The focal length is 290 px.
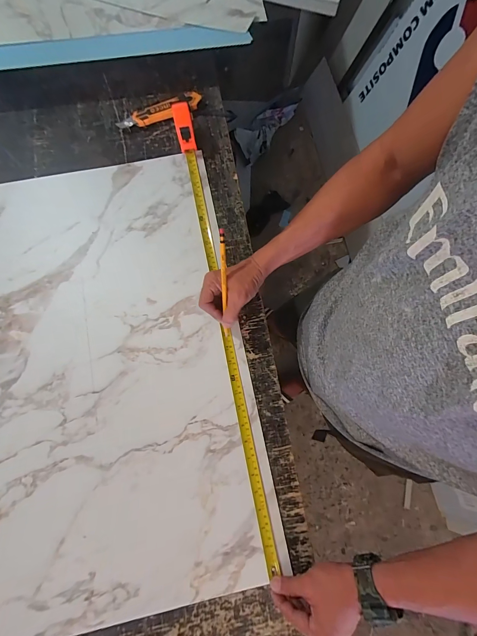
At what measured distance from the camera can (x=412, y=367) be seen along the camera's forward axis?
273 millimetres

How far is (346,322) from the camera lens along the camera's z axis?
1.204 ft

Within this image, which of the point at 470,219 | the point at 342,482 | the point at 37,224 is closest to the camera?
the point at 470,219

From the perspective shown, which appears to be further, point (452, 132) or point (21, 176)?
point (21, 176)

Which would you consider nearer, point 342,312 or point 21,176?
point 342,312

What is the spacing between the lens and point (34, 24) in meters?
0.69

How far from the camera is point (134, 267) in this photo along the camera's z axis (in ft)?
1.79

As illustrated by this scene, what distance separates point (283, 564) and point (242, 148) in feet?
5.20

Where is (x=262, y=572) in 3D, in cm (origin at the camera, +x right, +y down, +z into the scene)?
(3.7, 38.1, 43.5)

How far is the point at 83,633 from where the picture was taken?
16.34 inches

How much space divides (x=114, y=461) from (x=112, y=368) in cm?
14.9

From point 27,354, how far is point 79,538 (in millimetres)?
308

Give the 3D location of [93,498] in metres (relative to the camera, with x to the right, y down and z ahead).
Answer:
(-0.229, 0.285, 0.458)

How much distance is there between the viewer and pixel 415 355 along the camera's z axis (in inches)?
10.52

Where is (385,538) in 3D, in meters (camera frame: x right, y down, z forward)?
(0.613, 0.922, 1.210)

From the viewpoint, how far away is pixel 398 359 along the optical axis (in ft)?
0.93

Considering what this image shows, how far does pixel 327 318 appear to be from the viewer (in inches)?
17.20

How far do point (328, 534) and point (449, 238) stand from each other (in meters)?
1.40

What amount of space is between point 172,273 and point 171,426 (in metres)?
0.27

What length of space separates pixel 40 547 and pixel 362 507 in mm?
1247

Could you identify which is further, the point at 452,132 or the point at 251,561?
the point at 251,561

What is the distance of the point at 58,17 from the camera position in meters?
0.70

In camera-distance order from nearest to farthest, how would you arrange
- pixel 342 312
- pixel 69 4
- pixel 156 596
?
pixel 342 312 → pixel 156 596 → pixel 69 4
